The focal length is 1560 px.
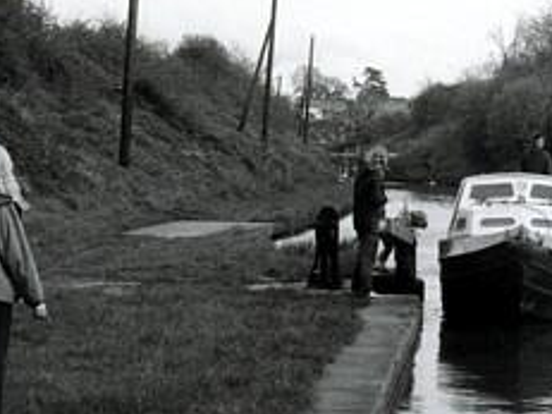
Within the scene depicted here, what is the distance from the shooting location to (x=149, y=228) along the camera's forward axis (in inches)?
1223

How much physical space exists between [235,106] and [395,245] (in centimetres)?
5825

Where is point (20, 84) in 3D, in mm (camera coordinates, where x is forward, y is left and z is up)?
(38660, 6271, 2999)

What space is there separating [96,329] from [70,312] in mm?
1301

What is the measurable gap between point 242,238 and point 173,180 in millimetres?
15275

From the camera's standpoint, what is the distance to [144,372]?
11.2m

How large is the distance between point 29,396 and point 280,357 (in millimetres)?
2949

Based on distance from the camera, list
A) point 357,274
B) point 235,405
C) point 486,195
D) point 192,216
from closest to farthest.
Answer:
1. point 235,405
2. point 357,274
3. point 486,195
4. point 192,216

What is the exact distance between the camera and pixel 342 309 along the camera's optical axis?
16738mm

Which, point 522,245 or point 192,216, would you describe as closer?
point 522,245

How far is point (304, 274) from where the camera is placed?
21.1 meters

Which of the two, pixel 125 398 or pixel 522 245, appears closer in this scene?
pixel 125 398

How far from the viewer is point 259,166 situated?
58540mm

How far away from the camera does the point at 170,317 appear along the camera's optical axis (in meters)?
14.8

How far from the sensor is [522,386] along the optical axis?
14254 millimetres

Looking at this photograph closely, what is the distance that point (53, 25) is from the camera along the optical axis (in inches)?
1962

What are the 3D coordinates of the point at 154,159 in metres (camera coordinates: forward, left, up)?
(44.55, 3.45, 1.36)

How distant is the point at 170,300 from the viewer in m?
16.6

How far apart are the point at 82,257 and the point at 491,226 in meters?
6.24

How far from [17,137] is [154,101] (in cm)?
2250

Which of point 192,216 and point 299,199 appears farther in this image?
point 299,199

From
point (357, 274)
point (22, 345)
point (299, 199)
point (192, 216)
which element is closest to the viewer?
point (22, 345)

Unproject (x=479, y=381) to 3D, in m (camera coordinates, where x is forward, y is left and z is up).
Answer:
(14.48, -1.89, -1.62)
